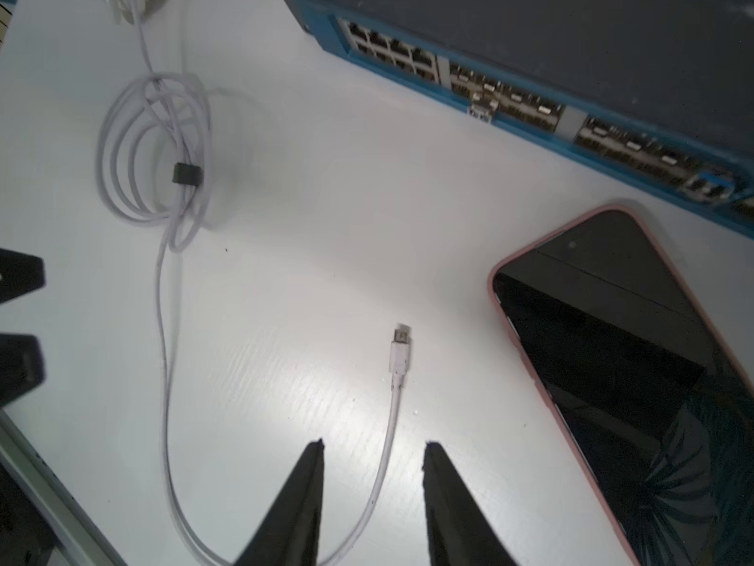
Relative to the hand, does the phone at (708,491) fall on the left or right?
Right, I think.
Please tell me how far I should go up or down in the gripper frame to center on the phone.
Move 5cm down.
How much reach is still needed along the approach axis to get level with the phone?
Approximately 2cm.
